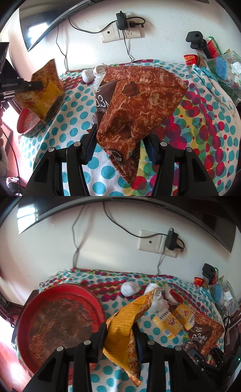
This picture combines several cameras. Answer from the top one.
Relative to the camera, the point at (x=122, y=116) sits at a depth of 74 millimetres.
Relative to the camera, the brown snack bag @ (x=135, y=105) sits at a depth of 70 millimetres.
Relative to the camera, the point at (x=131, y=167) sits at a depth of 81 millimetres.
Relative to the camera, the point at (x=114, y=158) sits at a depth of 79 millimetres.
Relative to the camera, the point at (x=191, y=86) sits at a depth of 205 millimetres.
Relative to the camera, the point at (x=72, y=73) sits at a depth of 476 millimetres.
